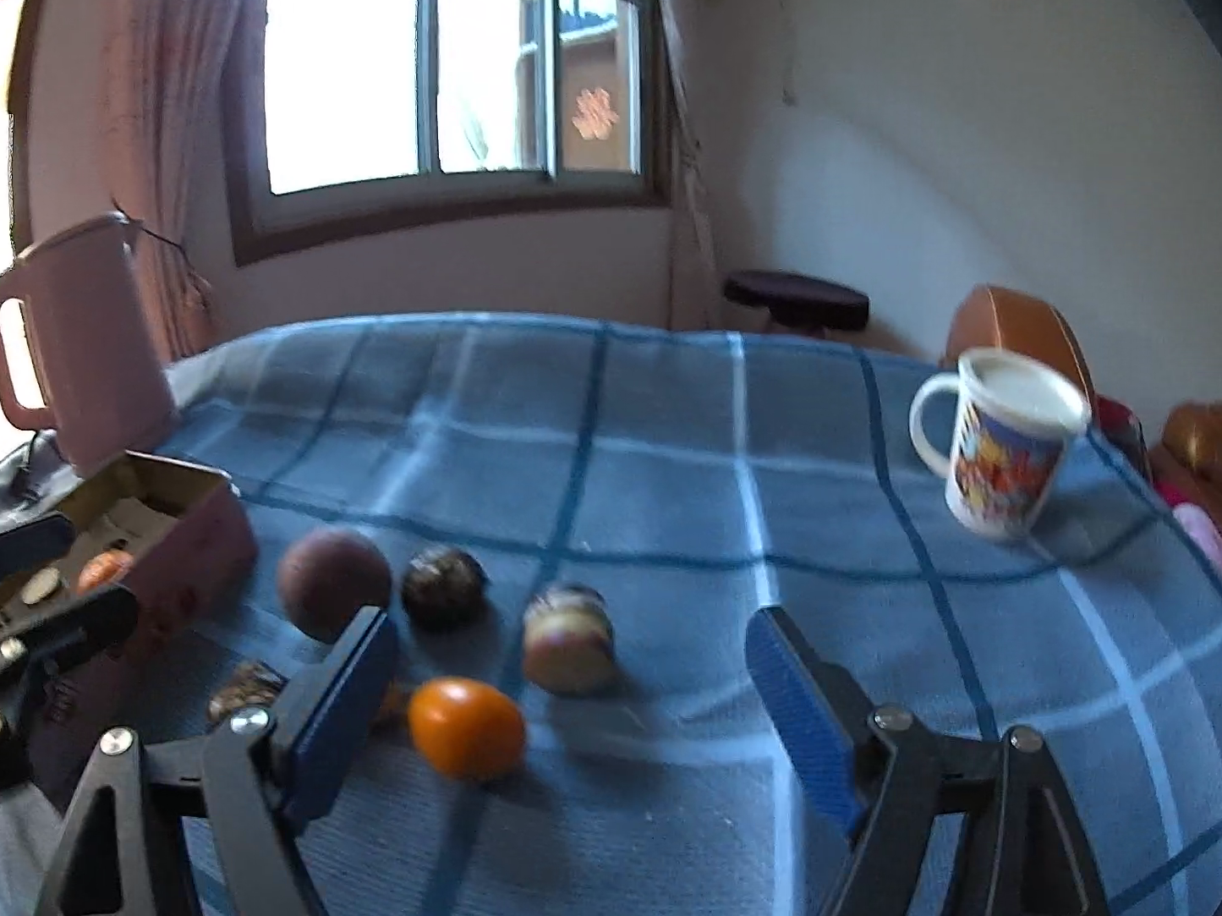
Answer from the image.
Query: the pale striped fruit at pixel (x=568, y=636), width
[A] 16 mm
[B] 7 mm
[C] 71 mm
[D] 33 mm
Result: [D]
Query: Give me the range from the camera to the pale striped fruit at pixel (x=568, y=636).
[A] 176 mm
[B] 99 mm
[C] 312 mm
Result: [A]
Query: Depth to the printed white mug at pixel (x=1000, y=446), please.
[A] 326 mm
[B] 485 mm
[C] 219 mm
Result: [C]
Query: The purple round fruit at pixel (x=331, y=581) or the dark round fruit at pixel (x=446, y=585): which one is nearer the camera?
[A] the purple round fruit
[B] the dark round fruit
Result: [A]
